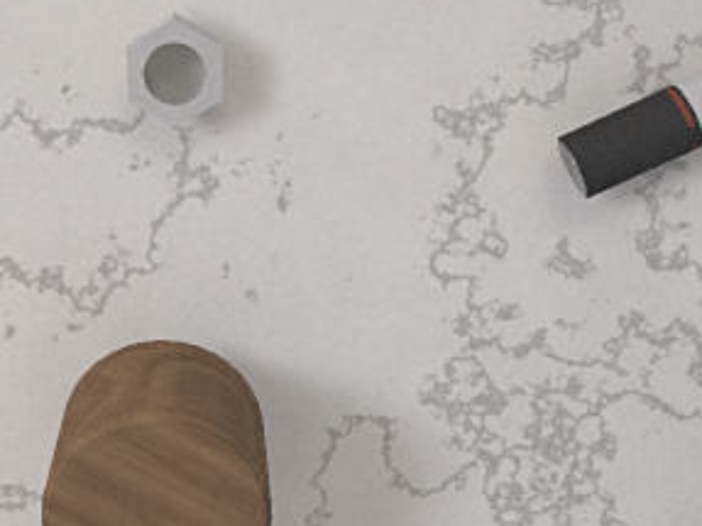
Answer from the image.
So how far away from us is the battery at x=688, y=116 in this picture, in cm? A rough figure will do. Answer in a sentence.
The estimated depth of the battery at x=688, y=116 from the camera is 25 centimetres.

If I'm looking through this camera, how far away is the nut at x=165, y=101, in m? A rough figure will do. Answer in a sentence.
The nut at x=165, y=101 sits 0.24 metres from the camera.

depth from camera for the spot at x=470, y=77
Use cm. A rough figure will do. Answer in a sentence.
From where the picture was taken, the spot at x=470, y=77 is about 25 centimetres away.

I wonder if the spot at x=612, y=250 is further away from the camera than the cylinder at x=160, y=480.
Yes

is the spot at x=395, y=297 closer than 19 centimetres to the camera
No

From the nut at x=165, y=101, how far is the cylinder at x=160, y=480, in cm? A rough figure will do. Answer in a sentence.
distance from the nut at x=165, y=101 to the cylinder at x=160, y=480 is roughly 8 centimetres

